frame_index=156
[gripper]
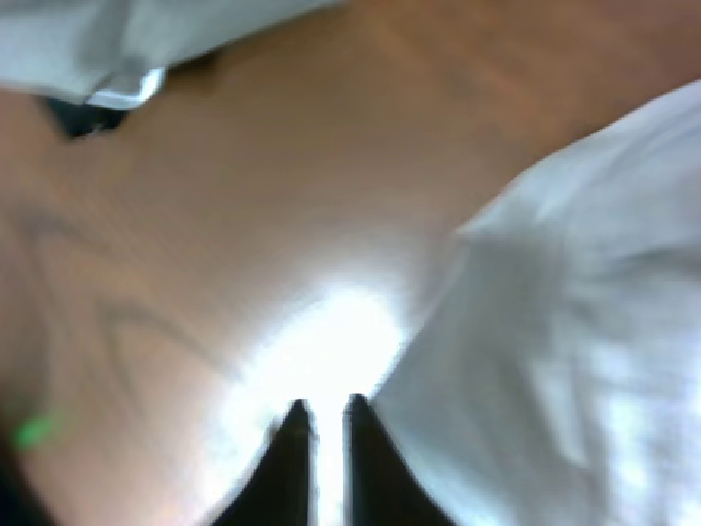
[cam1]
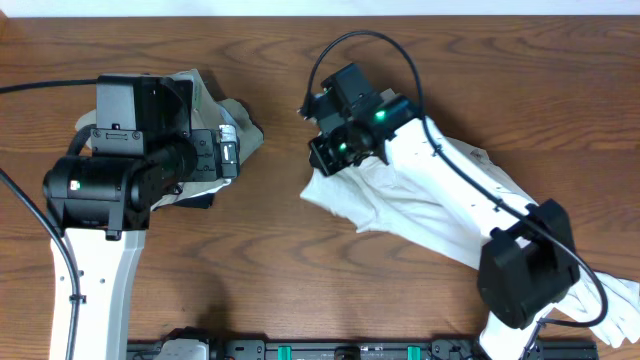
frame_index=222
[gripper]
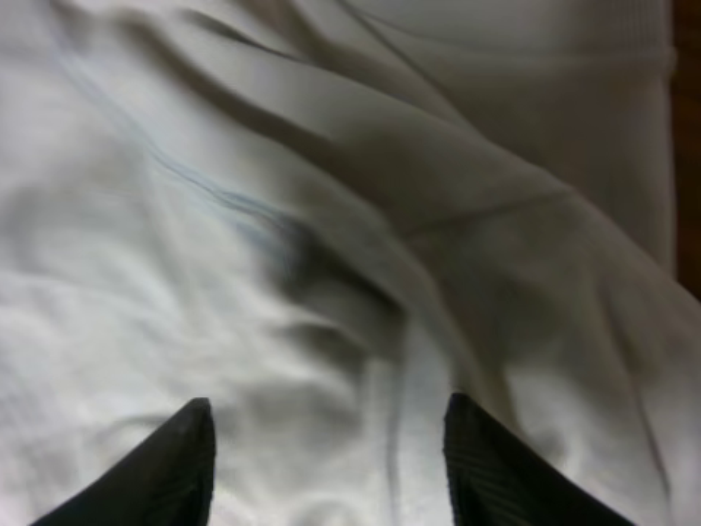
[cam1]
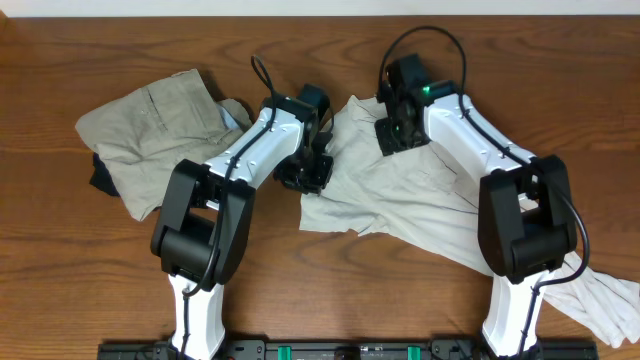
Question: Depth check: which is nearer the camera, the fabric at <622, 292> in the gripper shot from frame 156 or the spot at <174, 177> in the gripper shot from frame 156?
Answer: The fabric at <622, 292> in the gripper shot from frame 156.

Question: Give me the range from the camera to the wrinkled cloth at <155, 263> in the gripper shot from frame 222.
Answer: 4.9 inches.

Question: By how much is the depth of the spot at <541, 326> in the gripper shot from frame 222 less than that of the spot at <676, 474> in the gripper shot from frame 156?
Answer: 2.5 inches.

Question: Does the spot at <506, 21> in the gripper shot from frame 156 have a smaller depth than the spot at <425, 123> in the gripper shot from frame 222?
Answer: Nope.

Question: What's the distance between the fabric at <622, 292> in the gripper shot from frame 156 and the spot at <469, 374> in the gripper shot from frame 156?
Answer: 2.7 inches.

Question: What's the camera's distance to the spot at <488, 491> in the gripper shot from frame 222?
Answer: 2.9 inches.

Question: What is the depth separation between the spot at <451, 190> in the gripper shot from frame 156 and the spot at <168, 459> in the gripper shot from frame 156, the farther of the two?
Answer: 2.7 inches.

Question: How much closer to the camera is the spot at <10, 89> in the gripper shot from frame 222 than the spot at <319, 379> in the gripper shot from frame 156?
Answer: 4.8 inches.

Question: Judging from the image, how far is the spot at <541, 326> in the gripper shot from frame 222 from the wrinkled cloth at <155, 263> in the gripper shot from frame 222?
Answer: 4.0 inches.

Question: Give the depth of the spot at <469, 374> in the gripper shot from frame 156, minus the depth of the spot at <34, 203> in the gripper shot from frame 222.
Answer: 3.5 inches.

